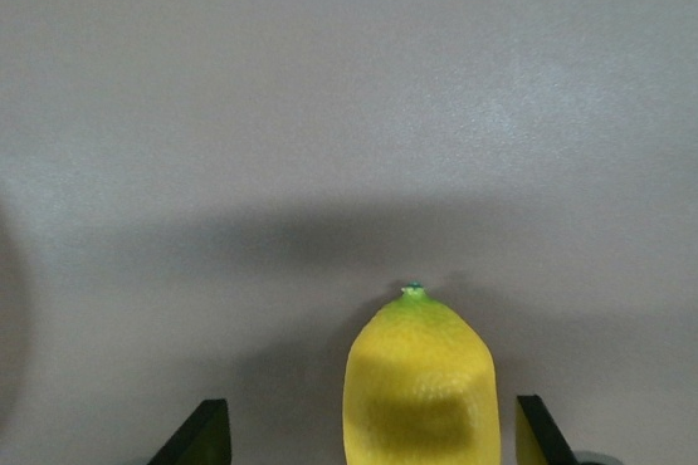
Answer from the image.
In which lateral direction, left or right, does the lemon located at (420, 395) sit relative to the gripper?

right

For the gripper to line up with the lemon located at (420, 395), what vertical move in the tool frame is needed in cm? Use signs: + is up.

+0.4

